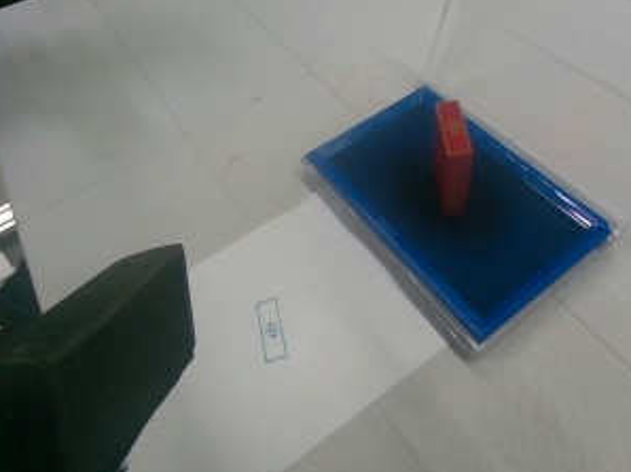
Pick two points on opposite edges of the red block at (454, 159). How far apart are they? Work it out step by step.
True size ~ 5.1 cm
Edge pixels: (454, 100), (454, 214)
Size in the image = 214 - 100 = 114 px
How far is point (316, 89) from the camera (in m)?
0.300
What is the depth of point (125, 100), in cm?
31.1
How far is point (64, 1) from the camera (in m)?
0.387
